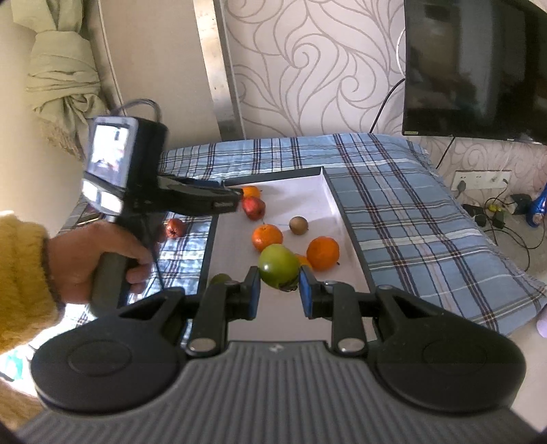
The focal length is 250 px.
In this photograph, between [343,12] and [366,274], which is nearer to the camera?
[366,274]

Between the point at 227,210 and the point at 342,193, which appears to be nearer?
the point at 227,210

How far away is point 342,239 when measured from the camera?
0.335 m

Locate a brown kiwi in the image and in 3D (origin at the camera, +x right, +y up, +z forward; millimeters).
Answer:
[298,225], at (29, -21, 345)

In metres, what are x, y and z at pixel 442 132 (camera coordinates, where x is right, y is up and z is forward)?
(0.490, 0.232, 0.614)

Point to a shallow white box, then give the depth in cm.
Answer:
(328, 194), 39.6 cm

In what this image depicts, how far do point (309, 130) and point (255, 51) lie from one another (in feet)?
0.938

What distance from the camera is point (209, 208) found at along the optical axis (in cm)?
23.6

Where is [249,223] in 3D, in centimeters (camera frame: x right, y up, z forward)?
(-4.3, -2.1, 38.9)

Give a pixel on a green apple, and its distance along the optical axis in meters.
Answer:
[279, 265], 0.139 meters

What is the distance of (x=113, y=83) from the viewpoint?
0.571 metres

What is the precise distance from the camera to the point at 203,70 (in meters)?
0.577

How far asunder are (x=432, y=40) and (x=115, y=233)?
749 millimetres

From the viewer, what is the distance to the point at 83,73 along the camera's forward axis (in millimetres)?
470

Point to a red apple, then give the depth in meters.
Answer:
[254,207], 0.382 meters

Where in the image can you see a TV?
(479, 68)

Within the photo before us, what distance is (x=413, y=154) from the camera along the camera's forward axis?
53.3cm

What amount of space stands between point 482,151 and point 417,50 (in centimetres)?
51.9

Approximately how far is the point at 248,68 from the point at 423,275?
2.105 feet

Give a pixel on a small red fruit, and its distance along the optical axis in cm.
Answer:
(175, 227), 37.7 cm

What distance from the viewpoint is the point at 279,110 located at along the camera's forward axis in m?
0.700

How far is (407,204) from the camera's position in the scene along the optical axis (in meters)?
0.386

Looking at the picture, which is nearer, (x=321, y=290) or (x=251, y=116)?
(x=321, y=290)
